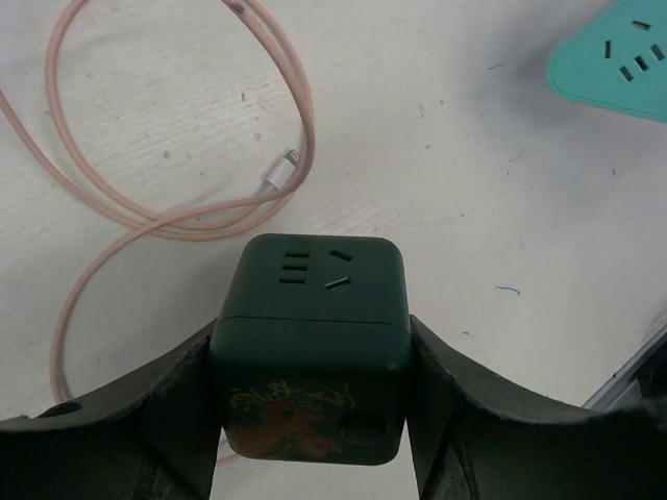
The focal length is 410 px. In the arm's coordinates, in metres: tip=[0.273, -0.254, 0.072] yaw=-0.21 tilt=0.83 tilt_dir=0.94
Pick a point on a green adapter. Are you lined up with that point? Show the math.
Green adapter: at (309, 361)
Spot straight below the gripper: (317, 320)
Gap right in the picture ≈ -0.019 m
Gap up in the picture ≈ 0.002 m
Picture right, in the arm's axes = (cos(yaw), sin(yaw)) = (cos(-0.21), sin(-0.21)) = (0.978, -0.208)
Picture up, in the arm's axes = (-sin(yaw), cos(yaw)) = (0.208, 0.978)
Move = gap right * picture right + gap up * picture up = -0.019 * (0.978, -0.208) + 0.002 * (0.208, 0.978) = (-0.018, 0.006) m
Target = tip + move = (0.273, -0.254) + (-0.018, 0.006) = (0.255, -0.248) m
Length of the move = sqrt((-0.018)^2 + 0.006^2) = 0.019 m
Lined up (within 0.02 m)? 0.019 < 0.02, so yes
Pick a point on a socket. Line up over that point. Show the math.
Socket: at (610, 67)
Spot straight below the gripper: (317, 320)
Gap right in the picture ≈ 0.147 m
Gap up in the picture ≈ 0.109 m
Picture right, in the arm's axes = (cos(yaw), sin(yaw)) = (cos(-0.21), sin(-0.21)) = (0.978, -0.208)
Picture up, in the arm's axes = (-sin(yaw), cos(yaw)) = (0.208, 0.978)
Move = gap right * picture right + gap up * picture up = 0.147 * (0.978, -0.208) + 0.109 * (0.208, 0.978) = (0.166, 0.076) m
Target = tip + move = (0.273, -0.254) + (0.166, 0.076) = (0.439, -0.178) m
Length of the move = sqrt(0.166^2 + 0.076^2) = 0.183 m
Lined up already (within 0.02 m)? 0.183 >= 0.02, so no
